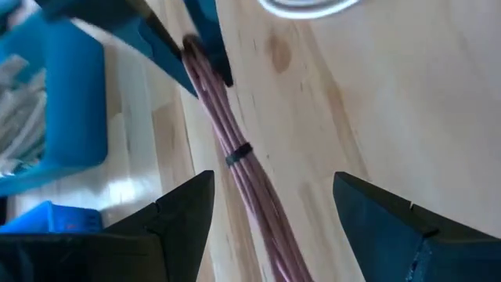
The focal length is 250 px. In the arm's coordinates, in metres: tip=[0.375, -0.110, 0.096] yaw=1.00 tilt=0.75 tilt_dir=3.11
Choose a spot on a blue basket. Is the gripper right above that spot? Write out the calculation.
Blue basket: pixel (58, 48)
Going straight down, the gripper lands at: (275, 188)
Offset right in the image ≈ -0.248 m
Offset up in the image ≈ 0.160 m
Image right, in the arm's axes = (cos(yaw), sin(yaw)) = (cos(1.00), sin(1.00)) = (0.540, 0.841)
Image up, in the arm's axes = (-sin(yaw), cos(yaw)) = (-0.841, 0.540)
Move = offset right * image right + offset up * image up = -0.248 * (0.540, 0.841) + 0.160 * (-0.841, 0.540) = (-0.268, -0.122) m
Target = tip + move = (0.375, -0.110) + (-0.268, -0.122) = (0.107, -0.232) m
Length of the move = sqrt((-0.268)^2 + (-0.122)^2) = 0.294 m
Lined up (within 0.02 m)? 0.294 >= 0.02, so no
